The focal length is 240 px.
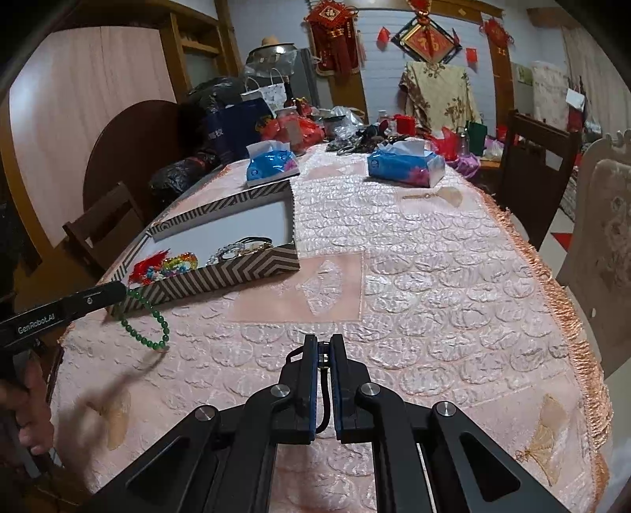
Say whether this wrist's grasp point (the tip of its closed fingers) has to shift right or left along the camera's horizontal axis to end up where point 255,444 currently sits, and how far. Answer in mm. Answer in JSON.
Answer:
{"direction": "left", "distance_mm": 18}

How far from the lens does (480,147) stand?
4.715 ft

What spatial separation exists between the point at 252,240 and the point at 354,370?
29.4cm

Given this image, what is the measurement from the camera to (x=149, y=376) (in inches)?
7.76

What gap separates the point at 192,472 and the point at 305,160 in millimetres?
740

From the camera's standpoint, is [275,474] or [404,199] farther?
[404,199]

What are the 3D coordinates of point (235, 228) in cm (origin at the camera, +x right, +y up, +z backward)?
(-13.9, 8.7, -39.1)

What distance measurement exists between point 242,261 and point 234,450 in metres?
0.224

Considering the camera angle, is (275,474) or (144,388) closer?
(275,474)

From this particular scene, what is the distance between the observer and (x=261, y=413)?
66mm

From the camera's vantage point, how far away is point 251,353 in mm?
203

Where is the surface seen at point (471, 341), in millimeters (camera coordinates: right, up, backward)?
(126, -50, -166)

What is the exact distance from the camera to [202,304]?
0.265 meters

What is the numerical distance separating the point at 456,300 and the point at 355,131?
676mm

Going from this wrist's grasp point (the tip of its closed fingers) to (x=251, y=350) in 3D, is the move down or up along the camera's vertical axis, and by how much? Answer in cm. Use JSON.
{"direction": "down", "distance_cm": 2.6}

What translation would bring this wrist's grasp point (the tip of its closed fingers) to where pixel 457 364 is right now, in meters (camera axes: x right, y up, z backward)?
(0.106, -0.028, -0.026)

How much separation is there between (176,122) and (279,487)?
179.2 centimetres

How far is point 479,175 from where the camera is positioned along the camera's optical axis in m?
1.436

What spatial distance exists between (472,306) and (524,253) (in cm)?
13.2

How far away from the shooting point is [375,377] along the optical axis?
16.5cm

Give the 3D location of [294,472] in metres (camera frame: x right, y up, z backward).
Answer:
(-0.015, -0.126, -0.122)

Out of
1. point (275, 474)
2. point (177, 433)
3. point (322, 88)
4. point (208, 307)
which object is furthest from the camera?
point (322, 88)

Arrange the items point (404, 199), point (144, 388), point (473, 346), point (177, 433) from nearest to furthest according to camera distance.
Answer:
point (177, 433), point (473, 346), point (144, 388), point (404, 199)

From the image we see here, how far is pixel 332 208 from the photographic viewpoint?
0.379 metres

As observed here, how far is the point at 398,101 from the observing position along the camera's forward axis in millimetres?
2127

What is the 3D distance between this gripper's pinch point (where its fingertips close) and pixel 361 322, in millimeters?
85

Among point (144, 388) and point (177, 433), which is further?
point (144, 388)
